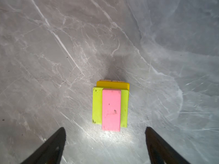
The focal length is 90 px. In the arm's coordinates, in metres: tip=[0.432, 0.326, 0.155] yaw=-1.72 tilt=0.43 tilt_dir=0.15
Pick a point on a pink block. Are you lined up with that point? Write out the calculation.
Pink block: pixel (111, 109)
Going straight down, the gripper lands at: (108, 113)
Error right in the image ≈ 0.005 m
Error up in the image ≈ 0.006 m
Image right, in the arm's axes = (cos(yaw), sin(yaw)) = (cos(-1.72), sin(-1.72)) = (-0.149, -0.989)
Image up, in the arm's axes = (-sin(yaw), cos(yaw)) = (0.989, -0.149)
Move = error right · image right + error up · image up = 0.005 · (-0.149, -0.989) + 0.006 · (0.989, -0.149) = (0.005, -0.006) m
Target = tip + move = (0.432, 0.326) + (0.005, -0.006) = (0.437, 0.320) m
Distance to move = √(0.005² + (-0.006)²) = 0.008 m
Lined up (within 0.02 m)? 0.008 < 0.02, so yes
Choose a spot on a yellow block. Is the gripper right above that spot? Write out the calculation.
Yellow block: pixel (112, 84)
Going straight down, the gripper lands at: (108, 113)
Error right in the image ≈ 0.005 m
Error up in the image ≈ 0.038 m
Image right, in the arm's axes = (cos(yaw), sin(yaw)) = (cos(-1.72), sin(-1.72)) = (-0.149, -0.989)
Image up, in the arm's axes = (-sin(yaw), cos(yaw)) = (0.989, -0.149)
Move = error right · image right + error up · image up = 0.005 · (-0.149, -0.989) + 0.038 · (0.989, -0.149) = (0.037, -0.011) m
Target = tip + move = (0.432, 0.326) + (0.037, -0.011) = (0.469, 0.315) m
Distance to move = √(0.037² + (-0.011)²) = 0.039 m
Lined up (within 0.02 m)? 0.039 ≥ 0.02, so no
